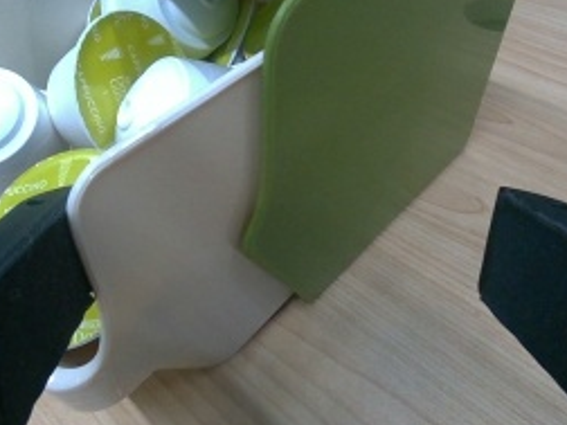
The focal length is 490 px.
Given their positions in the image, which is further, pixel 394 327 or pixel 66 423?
pixel 394 327

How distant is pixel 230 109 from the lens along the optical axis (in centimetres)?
8.5

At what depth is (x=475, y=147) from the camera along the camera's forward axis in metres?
0.249

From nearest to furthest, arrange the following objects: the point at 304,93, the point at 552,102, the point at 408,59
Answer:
the point at 304,93 < the point at 408,59 < the point at 552,102

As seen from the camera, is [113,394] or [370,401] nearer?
[113,394]

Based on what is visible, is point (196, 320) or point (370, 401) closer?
point (196, 320)

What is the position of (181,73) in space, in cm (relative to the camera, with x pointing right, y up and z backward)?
(-2.7, 3.7, -12.5)

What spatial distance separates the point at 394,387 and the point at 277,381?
4.0 cm

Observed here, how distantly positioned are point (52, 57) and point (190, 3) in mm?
67

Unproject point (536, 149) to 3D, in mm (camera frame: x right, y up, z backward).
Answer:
(122, 31, -247)

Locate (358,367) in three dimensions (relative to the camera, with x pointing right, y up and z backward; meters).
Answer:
(0.026, -0.054, -0.177)

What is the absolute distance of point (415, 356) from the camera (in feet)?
0.590

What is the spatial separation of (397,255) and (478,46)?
0.283ft

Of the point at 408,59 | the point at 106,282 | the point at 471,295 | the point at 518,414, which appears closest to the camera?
the point at 106,282

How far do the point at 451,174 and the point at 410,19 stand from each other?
119 mm

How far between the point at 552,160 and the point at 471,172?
0.039 m

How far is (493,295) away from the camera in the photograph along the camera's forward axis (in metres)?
0.099

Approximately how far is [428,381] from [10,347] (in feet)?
0.483

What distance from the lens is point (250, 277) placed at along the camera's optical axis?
0.151m

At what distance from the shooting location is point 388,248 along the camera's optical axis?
0.690 ft

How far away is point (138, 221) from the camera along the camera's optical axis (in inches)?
3.25

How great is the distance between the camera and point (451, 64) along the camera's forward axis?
0.173 meters

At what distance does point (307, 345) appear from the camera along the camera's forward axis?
0.598 feet
